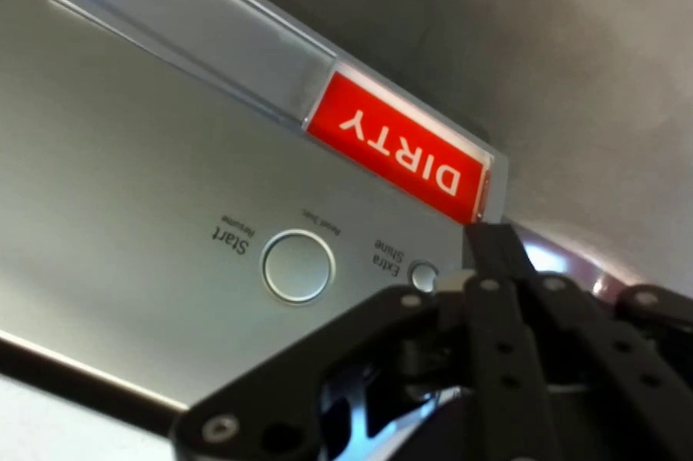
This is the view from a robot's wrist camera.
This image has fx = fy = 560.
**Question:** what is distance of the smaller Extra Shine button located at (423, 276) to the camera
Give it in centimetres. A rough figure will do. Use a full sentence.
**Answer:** The z-distance from the camera to the smaller Extra Shine button located at (423, 276) is 19 centimetres.

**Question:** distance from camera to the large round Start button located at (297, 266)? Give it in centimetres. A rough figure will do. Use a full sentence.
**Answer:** The range from the camera to the large round Start button located at (297, 266) is 17 centimetres.

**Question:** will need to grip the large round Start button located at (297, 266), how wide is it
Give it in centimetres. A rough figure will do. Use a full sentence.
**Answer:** The width of the large round Start button located at (297, 266) is 2 centimetres.

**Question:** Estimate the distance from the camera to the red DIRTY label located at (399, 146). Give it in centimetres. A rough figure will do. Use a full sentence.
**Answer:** The z-distance from the camera to the red DIRTY label located at (399, 146) is 22 centimetres.

